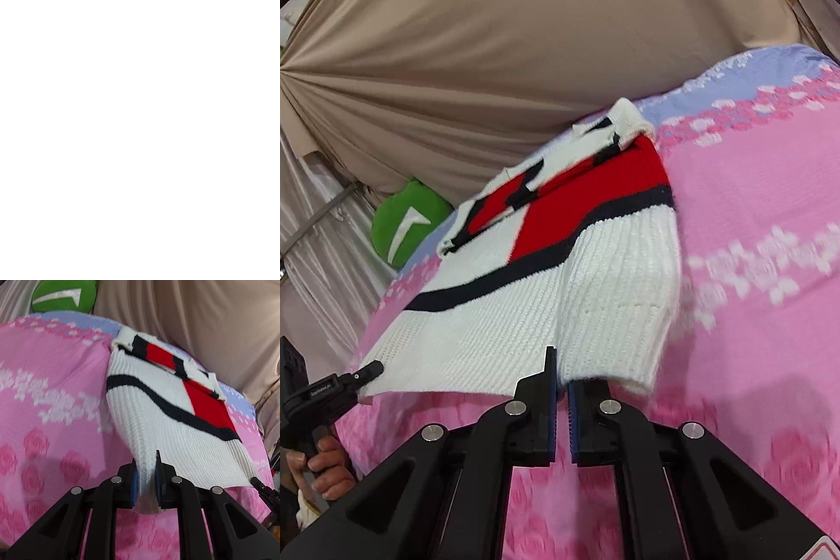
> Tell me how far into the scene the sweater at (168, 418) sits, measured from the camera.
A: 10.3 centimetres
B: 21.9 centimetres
B
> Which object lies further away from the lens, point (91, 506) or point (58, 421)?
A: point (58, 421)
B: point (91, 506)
A
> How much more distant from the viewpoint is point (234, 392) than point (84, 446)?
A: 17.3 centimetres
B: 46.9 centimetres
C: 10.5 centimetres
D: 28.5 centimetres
B
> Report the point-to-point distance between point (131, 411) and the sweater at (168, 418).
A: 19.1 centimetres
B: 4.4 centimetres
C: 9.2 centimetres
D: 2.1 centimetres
C
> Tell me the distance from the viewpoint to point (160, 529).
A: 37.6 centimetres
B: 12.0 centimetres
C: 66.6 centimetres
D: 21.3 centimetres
B
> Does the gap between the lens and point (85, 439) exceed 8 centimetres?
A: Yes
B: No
A
